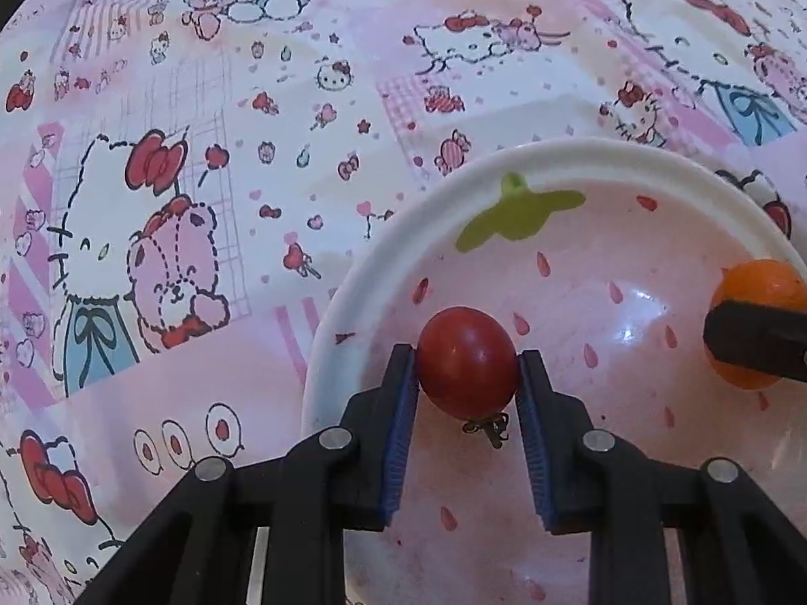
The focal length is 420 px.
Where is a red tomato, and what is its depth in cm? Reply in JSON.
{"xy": [467, 360], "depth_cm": 10.6}
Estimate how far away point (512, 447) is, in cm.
13.0
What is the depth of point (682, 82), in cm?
16.9
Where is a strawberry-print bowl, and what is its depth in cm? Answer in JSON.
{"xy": [597, 165], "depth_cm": 14.9}
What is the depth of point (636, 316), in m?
0.148
